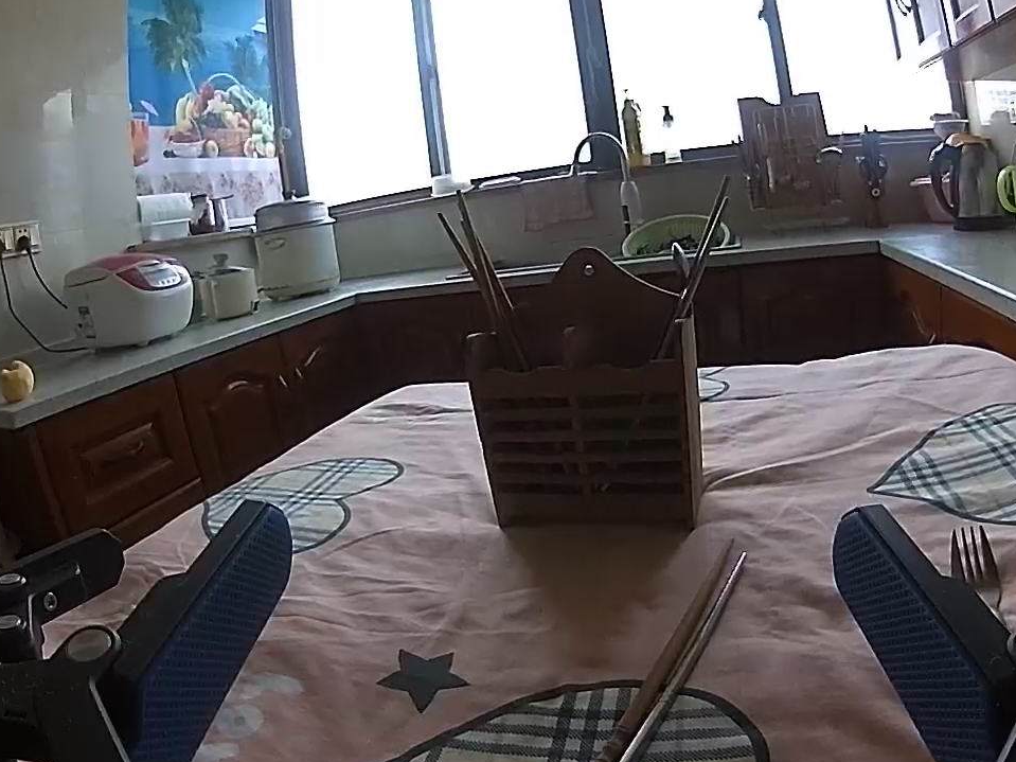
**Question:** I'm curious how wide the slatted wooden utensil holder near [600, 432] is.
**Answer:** The slatted wooden utensil holder near [600, 432]: about 15.3 cm.

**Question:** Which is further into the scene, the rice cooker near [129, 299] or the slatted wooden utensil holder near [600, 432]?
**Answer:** I'd go with the rice cooker.

